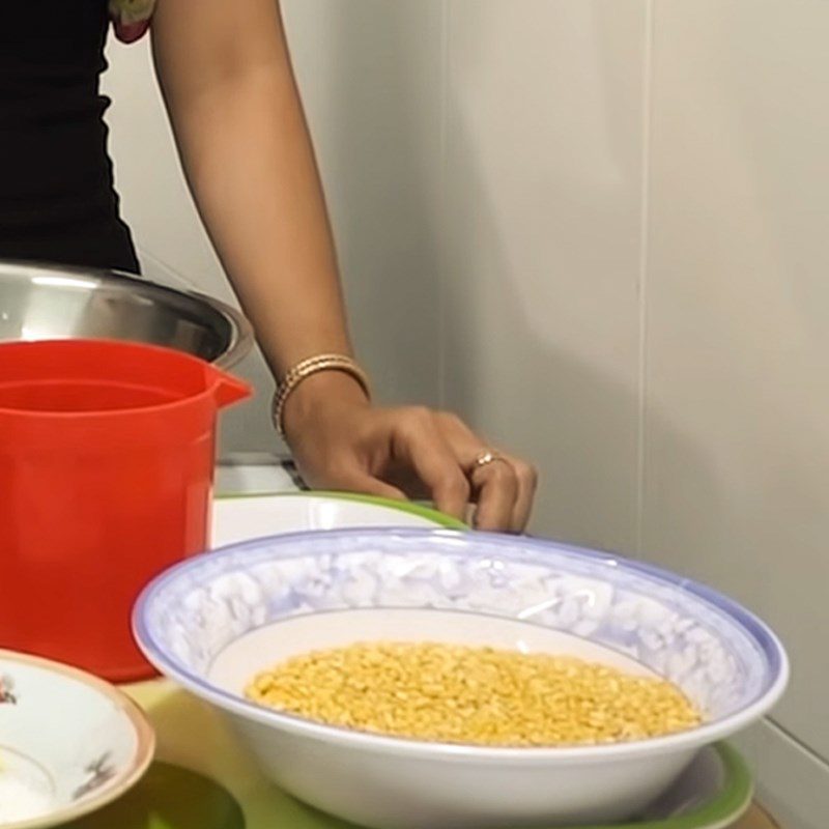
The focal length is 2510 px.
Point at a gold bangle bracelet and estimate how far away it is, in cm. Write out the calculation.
Location: (307, 373)
Endpoints: (274, 401), (353, 360)
Span in the image = √((353 - 274)² + (401 - 360)²) = 89 px
Actual span ≈ 5.1 cm
Depth = focal length × actual span / span in the image = 2510 × 5.1 / 89 = 143.8 cm
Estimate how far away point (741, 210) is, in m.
1.334
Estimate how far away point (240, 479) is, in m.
1.236
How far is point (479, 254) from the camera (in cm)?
179.4
